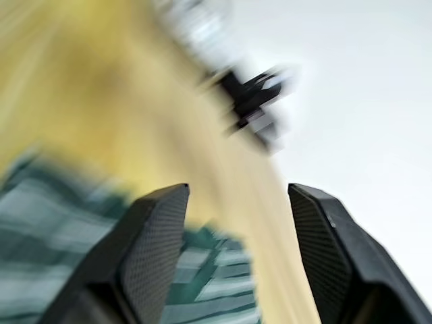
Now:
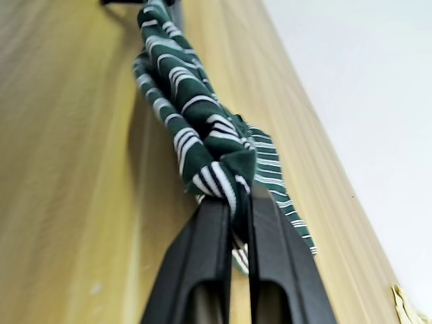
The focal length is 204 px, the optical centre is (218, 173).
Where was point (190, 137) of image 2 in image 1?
moved
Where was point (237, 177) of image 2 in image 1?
moved
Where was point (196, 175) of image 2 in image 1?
moved
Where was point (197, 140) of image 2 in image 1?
moved
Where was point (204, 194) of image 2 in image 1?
on the gripper
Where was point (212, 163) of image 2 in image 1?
moved
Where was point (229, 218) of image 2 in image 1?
on the gripper
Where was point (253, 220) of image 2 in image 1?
on the gripper
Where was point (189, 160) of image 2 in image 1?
on the gripper
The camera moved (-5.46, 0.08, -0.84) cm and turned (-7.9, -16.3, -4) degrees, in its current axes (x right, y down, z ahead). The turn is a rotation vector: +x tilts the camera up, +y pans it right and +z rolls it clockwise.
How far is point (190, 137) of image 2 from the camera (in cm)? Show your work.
Match in image 1: it moved, so can't triangulate
Estimated depth: about 9.8 cm
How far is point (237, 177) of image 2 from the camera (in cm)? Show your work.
Match in image 1: it moved, so can't triangulate
Estimated depth: about 7.9 cm
